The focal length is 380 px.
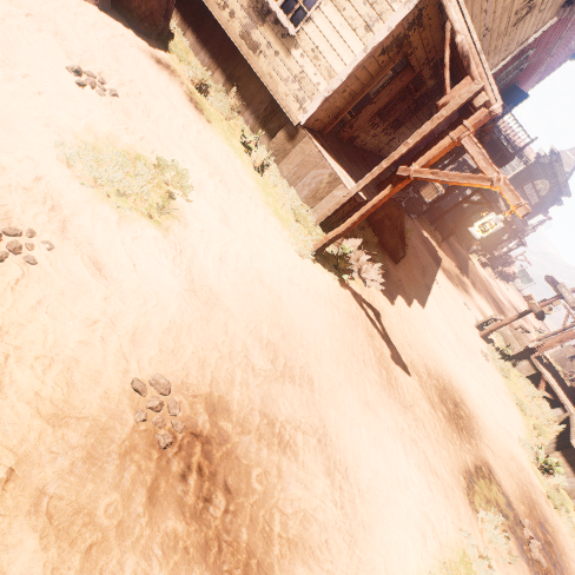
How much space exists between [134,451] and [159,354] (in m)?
0.90

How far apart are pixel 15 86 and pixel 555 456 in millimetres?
15335

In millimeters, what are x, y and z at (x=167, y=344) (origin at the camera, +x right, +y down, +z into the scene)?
(-1129, 543, 3434)

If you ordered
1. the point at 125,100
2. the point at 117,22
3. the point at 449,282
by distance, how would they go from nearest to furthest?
the point at 125,100 → the point at 117,22 → the point at 449,282

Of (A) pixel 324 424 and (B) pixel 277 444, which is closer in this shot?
(B) pixel 277 444

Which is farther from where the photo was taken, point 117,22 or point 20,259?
point 117,22

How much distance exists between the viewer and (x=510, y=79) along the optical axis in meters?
19.7

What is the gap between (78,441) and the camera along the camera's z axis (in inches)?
94.0

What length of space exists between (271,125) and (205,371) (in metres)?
6.49

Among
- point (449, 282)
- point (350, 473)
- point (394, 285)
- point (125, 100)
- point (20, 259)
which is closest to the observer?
point (20, 259)

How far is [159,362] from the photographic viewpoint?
3270 millimetres

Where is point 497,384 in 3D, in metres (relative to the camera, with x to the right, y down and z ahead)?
(6.91, 3.27, 12.82)

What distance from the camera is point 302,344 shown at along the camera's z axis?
523 cm

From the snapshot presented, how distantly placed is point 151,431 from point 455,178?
17.4 feet

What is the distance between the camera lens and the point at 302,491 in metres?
3.62

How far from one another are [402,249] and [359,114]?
4.47 metres

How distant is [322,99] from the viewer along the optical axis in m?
7.78

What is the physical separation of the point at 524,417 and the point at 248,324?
41.5 feet

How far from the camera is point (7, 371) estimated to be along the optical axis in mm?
2327

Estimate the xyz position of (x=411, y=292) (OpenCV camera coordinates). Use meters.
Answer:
(3.57, 0.20, 11.27)

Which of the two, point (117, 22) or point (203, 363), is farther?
point (117, 22)

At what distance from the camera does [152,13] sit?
710 cm

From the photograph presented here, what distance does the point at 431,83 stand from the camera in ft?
37.9
